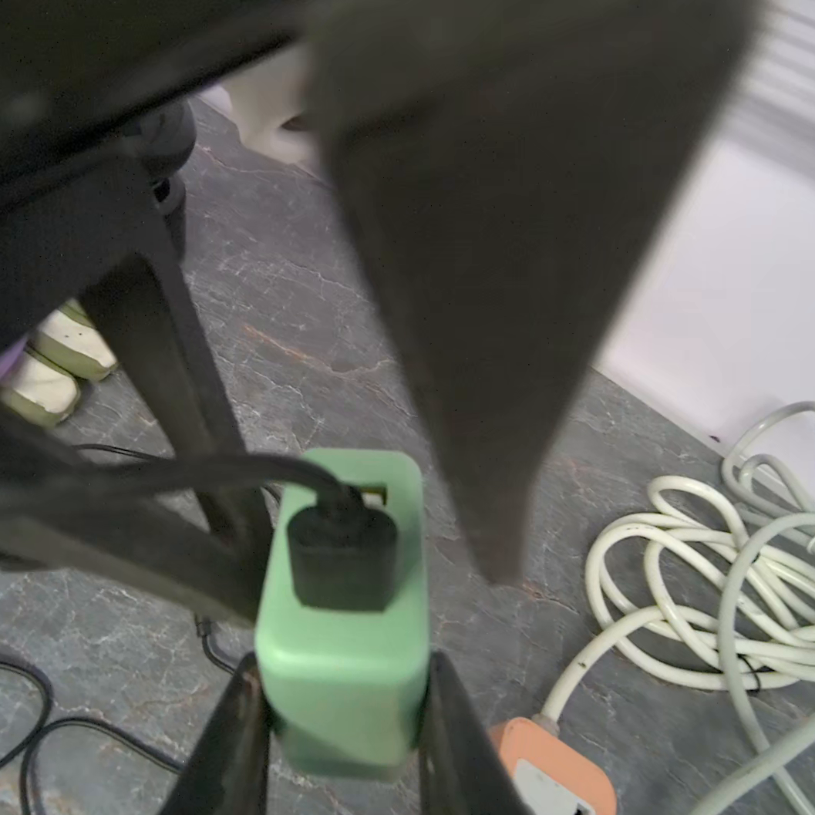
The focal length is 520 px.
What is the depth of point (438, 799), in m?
0.075
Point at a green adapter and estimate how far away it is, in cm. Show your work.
Pixel: (344, 664)
Edges: (260, 606), (428, 617)
Size in pixels = √((428 - 260)² + (617 - 606)²) = 168 px
Physical size ≈ 2.5 cm
Distance = focal length · physical size / size in pixels = 520 · 2.5 / 168 = 7.7 cm
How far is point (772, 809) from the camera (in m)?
0.248
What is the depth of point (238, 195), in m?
0.466
